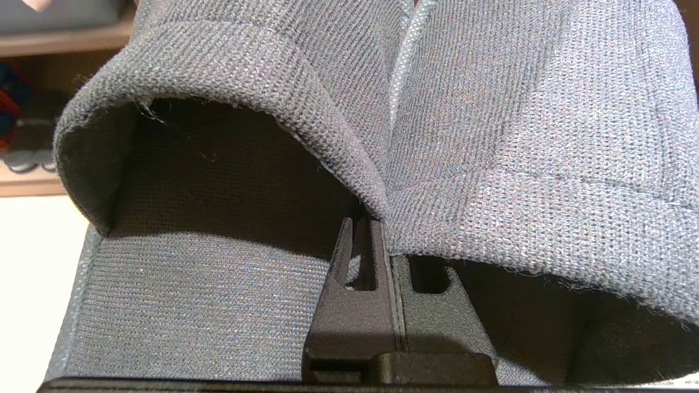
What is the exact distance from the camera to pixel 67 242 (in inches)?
34.07

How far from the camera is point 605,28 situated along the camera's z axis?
130 mm

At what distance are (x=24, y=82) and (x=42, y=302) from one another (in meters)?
0.620

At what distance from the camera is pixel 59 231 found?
0.884 metres

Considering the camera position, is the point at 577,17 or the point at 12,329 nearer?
the point at 577,17

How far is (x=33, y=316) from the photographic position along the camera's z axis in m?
0.782

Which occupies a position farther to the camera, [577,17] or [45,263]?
[45,263]

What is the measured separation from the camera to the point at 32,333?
76.3 cm

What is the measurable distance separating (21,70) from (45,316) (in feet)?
2.273

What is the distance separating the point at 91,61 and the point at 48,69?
0.412 feet

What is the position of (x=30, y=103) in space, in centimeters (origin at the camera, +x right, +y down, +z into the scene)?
(-86.4, -25.6, 94.7)

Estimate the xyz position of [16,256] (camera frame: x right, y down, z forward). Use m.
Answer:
(-0.821, 0.140, 0.861)

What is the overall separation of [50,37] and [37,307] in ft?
1.959

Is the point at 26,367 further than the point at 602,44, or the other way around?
the point at 26,367

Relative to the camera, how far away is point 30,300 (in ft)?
2.624

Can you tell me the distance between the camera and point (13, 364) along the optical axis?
0.734 metres

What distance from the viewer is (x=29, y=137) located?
898 millimetres
